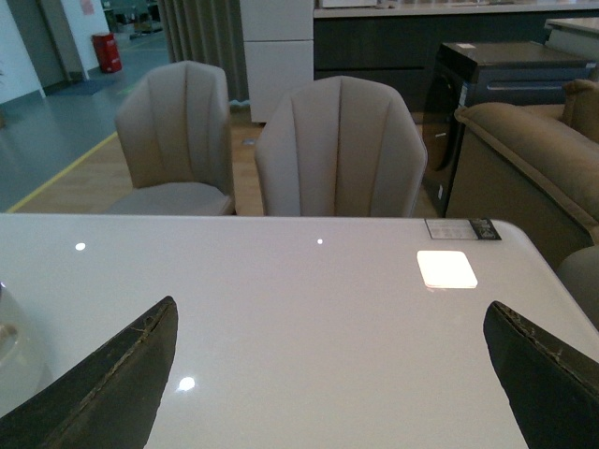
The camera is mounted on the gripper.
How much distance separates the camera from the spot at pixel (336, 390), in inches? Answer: 18.5
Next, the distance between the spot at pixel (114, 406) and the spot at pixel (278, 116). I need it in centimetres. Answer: 99.8
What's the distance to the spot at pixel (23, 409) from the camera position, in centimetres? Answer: 6.3
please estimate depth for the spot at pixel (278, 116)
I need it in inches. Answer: 39.7
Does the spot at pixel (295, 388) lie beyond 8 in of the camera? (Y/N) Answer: Y
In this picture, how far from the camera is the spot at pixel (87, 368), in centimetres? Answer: 7.2
